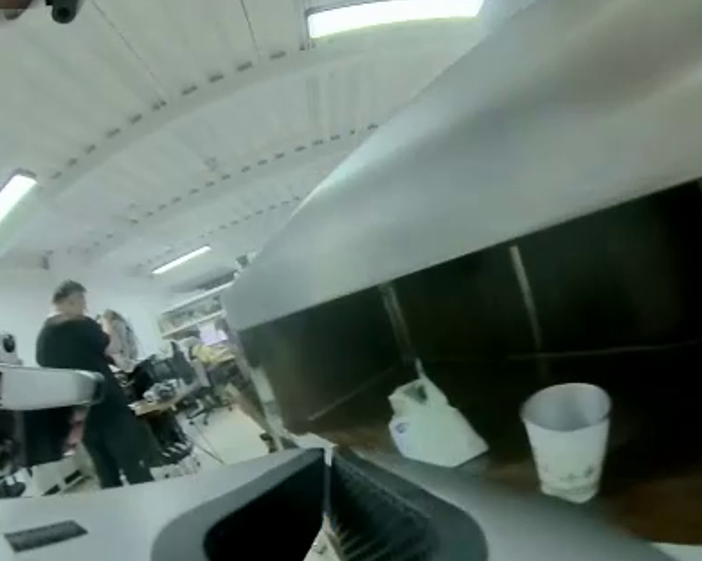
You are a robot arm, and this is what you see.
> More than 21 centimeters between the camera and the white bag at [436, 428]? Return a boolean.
true
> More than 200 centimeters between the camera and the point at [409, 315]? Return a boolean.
false
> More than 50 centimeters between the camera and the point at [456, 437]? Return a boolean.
false
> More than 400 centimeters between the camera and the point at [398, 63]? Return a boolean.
false
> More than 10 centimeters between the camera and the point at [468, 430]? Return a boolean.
true
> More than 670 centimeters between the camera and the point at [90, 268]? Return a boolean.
false
